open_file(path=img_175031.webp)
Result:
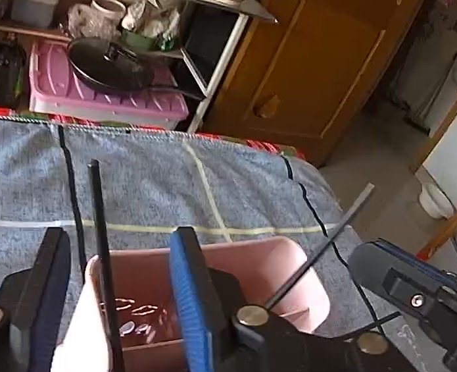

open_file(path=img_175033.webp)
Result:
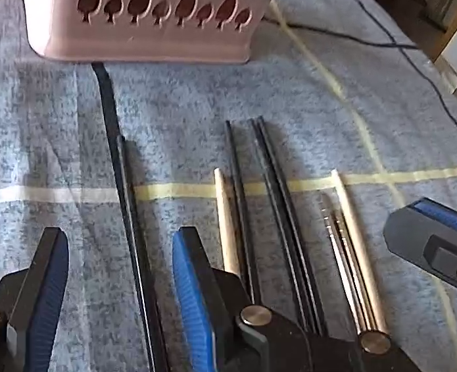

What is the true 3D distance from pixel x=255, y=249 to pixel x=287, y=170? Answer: 0.06 m
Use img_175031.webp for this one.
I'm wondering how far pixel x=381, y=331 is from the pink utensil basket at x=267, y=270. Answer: 0.27 m
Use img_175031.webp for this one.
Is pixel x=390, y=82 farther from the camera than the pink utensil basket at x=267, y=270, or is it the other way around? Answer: Pixel x=390, y=82
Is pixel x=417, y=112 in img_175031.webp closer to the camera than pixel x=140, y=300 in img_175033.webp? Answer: No
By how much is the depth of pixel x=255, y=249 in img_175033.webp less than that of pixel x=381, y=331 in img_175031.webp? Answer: 0.27 m
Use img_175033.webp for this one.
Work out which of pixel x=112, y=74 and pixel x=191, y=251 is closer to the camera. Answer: Pixel x=191, y=251
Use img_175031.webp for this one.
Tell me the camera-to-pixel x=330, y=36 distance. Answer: 1.52 m
